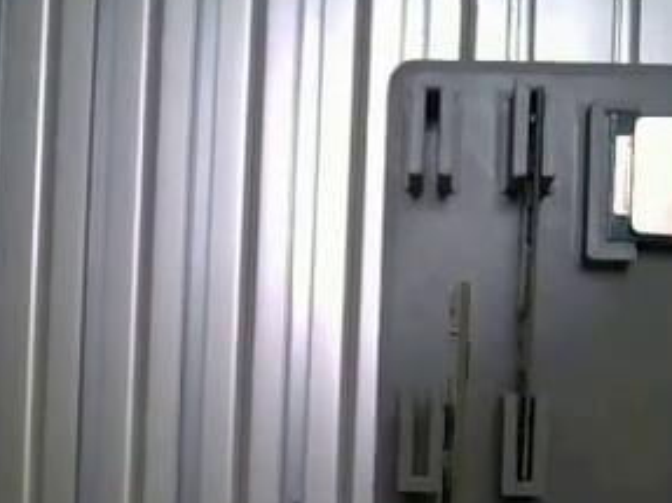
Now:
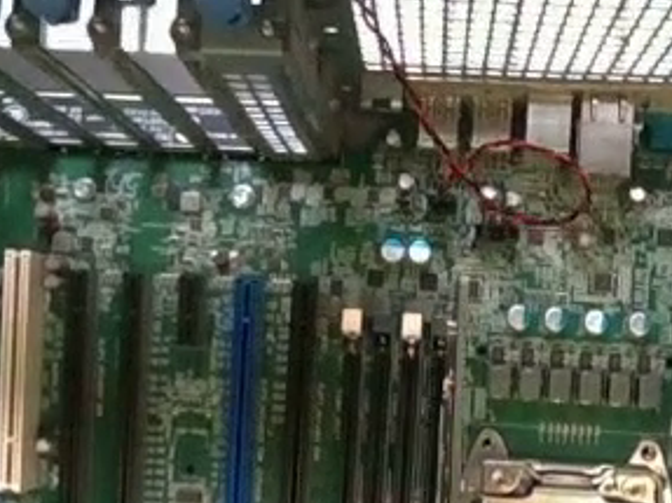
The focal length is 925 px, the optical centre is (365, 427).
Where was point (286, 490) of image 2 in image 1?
out of view
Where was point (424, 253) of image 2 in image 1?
out of view
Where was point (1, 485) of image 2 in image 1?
out of view
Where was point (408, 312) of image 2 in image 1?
out of view
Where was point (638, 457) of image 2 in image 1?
out of view
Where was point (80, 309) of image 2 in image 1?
out of view
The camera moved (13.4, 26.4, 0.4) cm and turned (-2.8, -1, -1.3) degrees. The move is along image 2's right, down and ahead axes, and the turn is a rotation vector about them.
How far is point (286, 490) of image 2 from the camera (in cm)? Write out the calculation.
Same point in image 1: out of view, so can't triangulate
Depth by eye ≈ 32.9 cm
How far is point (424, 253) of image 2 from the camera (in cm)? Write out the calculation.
Same point in image 1: out of view, so can't triangulate
Depth by eye ≈ 31.9 cm
